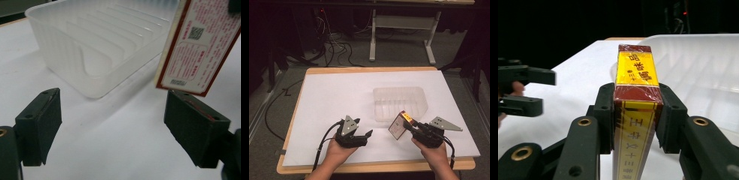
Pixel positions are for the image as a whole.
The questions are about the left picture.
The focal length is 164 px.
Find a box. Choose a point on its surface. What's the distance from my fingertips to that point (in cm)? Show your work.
Where the fingertips would meet: at (111, 100), depth ≈ 11.4 cm
Box: at (196, 45), depth ≈ 15.8 cm
Ahead = object depth − fingertip depth = 15.8 − 11.4 = 4.4 cm
Right of the fingertips ≈ 8.7 cm
Down from the fingertips ≈ -5.1 cm
Distance = √(ahead² + right² + down²) = √(4.4² + 8.7² + (-5.1)²) = 11.0 cm
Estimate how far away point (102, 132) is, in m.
0.201
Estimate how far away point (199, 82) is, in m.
0.175
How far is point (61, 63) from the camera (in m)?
0.226
